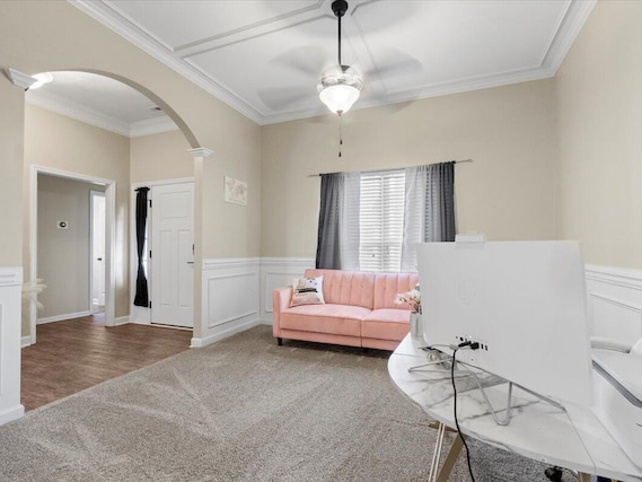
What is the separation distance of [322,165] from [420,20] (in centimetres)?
217

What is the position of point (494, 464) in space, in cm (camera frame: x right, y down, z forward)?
(90, 116, 183)

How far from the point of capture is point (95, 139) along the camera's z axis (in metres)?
4.86

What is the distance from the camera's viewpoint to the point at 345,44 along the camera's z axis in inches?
132

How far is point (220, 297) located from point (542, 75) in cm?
447

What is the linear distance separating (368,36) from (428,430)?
326 centimetres

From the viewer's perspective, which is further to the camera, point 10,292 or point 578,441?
point 10,292

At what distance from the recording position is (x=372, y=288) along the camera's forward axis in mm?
4247

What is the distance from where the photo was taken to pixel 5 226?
2207 mm

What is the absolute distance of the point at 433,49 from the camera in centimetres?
348

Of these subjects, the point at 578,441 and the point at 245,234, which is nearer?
the point at 578,441

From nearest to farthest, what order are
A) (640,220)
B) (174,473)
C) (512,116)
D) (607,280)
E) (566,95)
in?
(174,473)
(640,220)
(607,280)
(566,95)
(512,116)

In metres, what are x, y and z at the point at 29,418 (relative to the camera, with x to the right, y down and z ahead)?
(-1.94, 1.18, 2.25)

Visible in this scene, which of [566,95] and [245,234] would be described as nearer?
[566,95]

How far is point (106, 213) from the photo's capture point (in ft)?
16.8

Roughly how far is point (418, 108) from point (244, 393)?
3791 mm

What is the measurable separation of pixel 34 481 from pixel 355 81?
3.48 metres

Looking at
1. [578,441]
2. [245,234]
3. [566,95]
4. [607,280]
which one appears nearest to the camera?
[578,441]

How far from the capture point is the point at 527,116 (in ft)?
13.0

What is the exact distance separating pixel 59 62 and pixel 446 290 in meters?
3.11

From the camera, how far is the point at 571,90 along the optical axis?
328 centimetres

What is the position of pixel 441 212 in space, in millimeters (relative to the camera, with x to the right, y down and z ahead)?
(1426, -334, 4174)

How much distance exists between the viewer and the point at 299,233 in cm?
495
